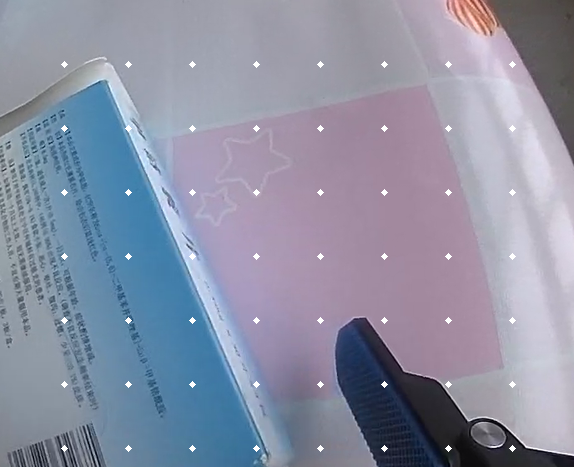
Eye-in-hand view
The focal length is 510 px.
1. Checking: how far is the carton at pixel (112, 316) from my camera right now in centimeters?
approximately 11.0 centimeters
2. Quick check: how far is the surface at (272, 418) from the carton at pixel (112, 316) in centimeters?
approximately 4.5 centimeters
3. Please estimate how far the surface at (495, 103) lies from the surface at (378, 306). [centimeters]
approximately 8.1 centimeters
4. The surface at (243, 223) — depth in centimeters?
approximately 15.2 centimeters
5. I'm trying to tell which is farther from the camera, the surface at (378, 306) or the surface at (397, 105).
the surface at (397, 105)
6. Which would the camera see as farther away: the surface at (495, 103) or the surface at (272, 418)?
the surface at (495, 103)
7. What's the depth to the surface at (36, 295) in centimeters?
approximately 11.5 centimeters
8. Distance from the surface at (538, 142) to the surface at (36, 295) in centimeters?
approximately 15.9 centimeters
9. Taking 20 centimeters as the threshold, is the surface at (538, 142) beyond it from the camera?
no
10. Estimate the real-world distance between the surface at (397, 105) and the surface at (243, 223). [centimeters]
approximately 6.4 centimeters
